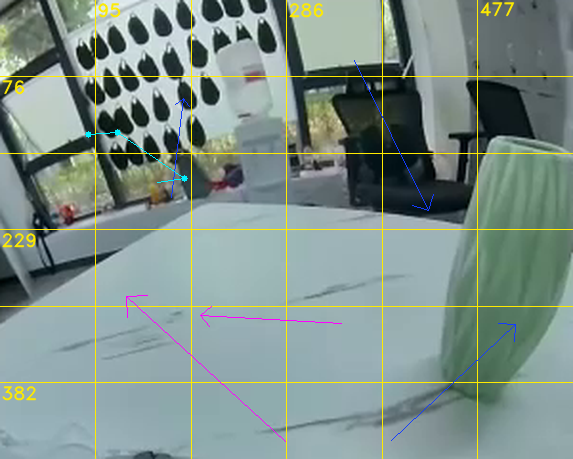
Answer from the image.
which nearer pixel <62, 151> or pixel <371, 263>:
Pixel <371, 263>.
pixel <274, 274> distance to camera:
304 mm.
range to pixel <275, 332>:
223 mm.
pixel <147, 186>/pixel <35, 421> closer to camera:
Pixel <35, 421>.
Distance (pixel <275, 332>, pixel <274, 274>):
88 mm.
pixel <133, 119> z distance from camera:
2277 mm.
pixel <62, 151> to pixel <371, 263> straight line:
2968 mm.
